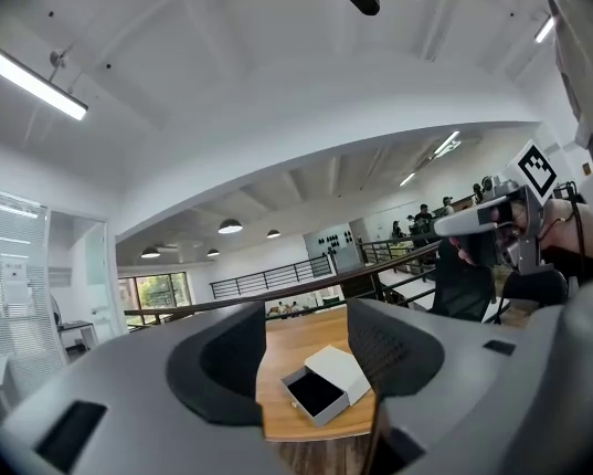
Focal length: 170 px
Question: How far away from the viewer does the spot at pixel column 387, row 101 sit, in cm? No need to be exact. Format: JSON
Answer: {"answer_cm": 133}

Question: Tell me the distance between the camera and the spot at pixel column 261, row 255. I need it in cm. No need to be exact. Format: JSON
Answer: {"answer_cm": 780}

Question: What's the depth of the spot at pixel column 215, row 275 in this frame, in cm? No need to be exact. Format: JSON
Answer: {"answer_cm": 794}

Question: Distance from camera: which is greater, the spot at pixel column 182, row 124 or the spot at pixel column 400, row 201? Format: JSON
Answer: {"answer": "spot at pixel column 400, row 201"}

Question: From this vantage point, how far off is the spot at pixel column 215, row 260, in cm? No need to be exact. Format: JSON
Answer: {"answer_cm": 803}

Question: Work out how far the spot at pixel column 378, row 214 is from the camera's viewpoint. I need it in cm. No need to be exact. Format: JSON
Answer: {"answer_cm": 684}

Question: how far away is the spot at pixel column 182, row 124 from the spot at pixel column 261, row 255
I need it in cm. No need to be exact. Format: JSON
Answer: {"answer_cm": 647}

